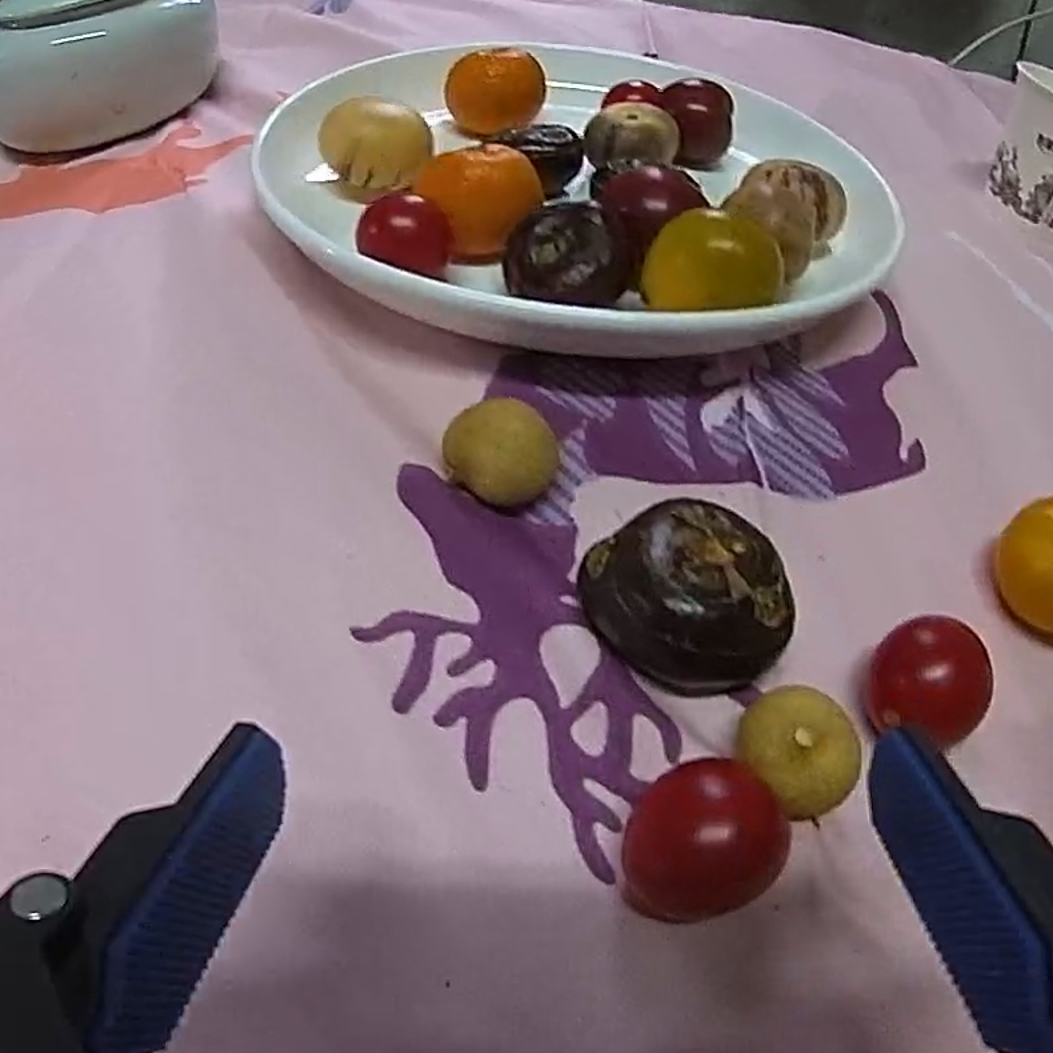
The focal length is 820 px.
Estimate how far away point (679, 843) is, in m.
0.137
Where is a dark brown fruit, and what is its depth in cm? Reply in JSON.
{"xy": [689, 595], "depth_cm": 16.9}
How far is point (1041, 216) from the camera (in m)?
0.366
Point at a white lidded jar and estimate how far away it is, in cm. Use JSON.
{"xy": [93, 48], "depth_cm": 29.1}
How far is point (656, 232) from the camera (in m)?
0.248
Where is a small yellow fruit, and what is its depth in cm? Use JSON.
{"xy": [799, 751], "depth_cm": 15.3}
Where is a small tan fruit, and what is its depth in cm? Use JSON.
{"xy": [500, 451], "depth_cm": 19.8}
